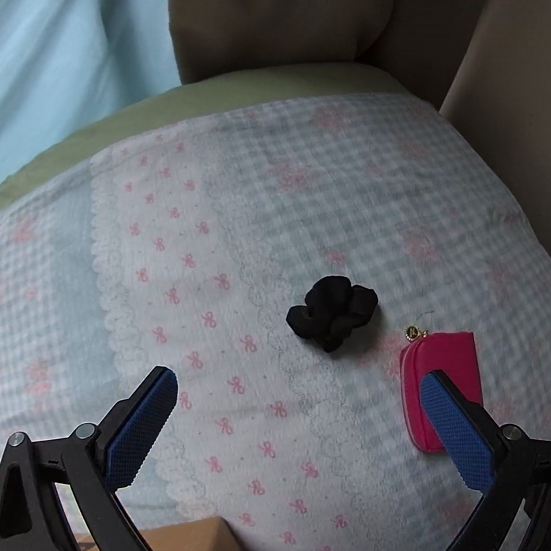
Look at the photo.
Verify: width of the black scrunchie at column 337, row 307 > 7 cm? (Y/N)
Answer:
N
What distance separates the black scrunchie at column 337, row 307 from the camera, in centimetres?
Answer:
21.9 cm
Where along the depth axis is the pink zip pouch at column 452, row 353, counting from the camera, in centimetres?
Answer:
21.1 cm
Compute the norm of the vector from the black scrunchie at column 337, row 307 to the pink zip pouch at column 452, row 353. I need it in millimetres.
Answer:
105 mm
